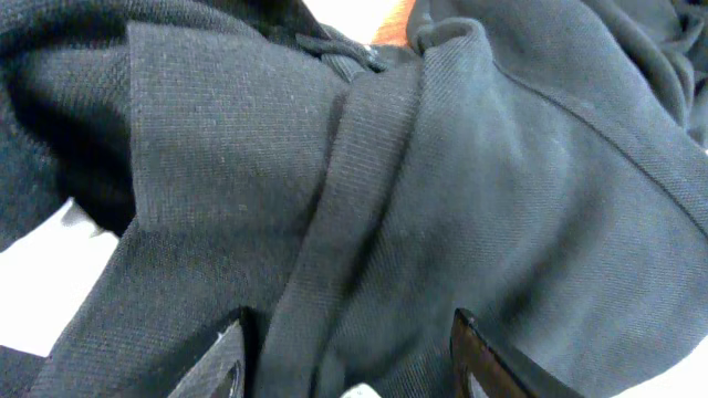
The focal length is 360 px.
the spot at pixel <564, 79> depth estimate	4.4 in
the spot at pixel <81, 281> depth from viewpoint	2.8 in
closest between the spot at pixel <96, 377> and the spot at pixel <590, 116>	the spot at pixel <96, 377>
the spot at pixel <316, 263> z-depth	3.1 in
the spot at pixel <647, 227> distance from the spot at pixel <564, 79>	2.0 in
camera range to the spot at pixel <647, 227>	4.1 in
